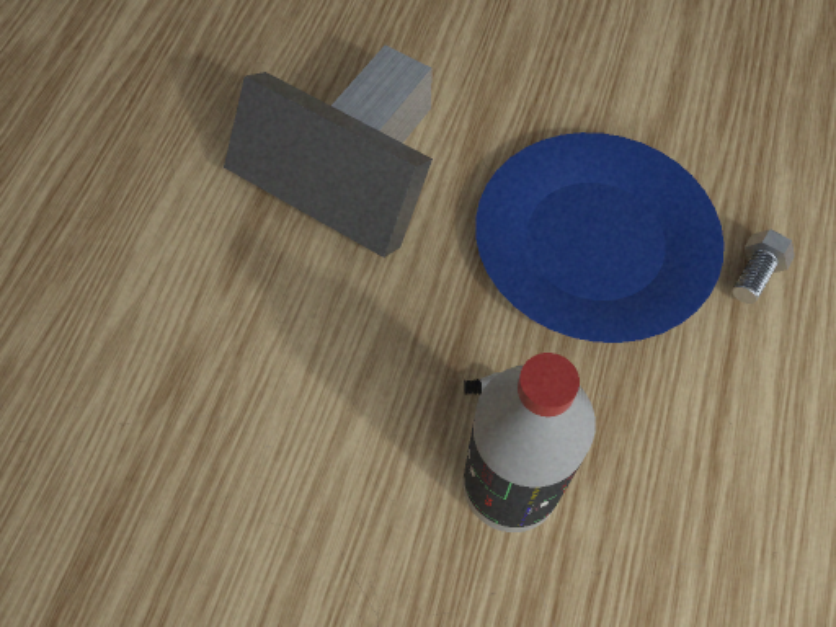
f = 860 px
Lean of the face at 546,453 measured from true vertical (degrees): 29 deg
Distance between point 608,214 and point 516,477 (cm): 29.9 cm
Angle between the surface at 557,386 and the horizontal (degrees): 0 deg
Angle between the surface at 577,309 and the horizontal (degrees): 19 deg
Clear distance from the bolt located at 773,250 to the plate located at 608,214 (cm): 1.2 cm
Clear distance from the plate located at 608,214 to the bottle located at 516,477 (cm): 8.2 cm
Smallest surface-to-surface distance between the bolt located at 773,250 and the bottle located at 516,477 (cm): 19.5 cm
